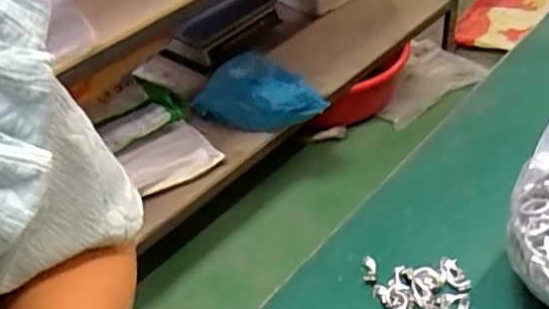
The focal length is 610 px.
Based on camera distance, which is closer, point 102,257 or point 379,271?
point 102,257

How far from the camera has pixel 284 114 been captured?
4.222 feet

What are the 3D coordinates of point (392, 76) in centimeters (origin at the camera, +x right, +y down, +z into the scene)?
(29.8, -19.8, 156.6)

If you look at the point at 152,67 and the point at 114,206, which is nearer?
the point at 114,206

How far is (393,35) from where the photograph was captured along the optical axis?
146.4cm

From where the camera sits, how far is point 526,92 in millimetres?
520

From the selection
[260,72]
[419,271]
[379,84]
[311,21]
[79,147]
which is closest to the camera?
[79,147]

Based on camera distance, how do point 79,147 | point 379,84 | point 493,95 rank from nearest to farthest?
point 79,147 < point 493,95 < point 379,84

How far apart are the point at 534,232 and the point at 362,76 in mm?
1222

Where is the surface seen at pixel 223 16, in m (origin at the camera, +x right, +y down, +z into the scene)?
(-0.129, -0.351, 1.565)

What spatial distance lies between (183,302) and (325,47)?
0.740m

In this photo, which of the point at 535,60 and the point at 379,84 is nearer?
the point at 535,60

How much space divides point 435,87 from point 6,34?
1644 millimetres

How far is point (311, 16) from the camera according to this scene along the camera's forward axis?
1732 mm

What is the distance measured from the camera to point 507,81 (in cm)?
54.3

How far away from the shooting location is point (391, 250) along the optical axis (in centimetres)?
40.1

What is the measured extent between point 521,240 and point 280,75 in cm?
106.7

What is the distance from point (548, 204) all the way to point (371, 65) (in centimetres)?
121.0

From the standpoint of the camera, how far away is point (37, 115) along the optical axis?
0.225 meters

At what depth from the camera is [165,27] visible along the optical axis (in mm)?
1229

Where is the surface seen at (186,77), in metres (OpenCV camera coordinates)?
(-0.228, -0.197, 1.579)

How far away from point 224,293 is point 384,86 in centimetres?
66.4

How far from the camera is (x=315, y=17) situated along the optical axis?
67.77 inches
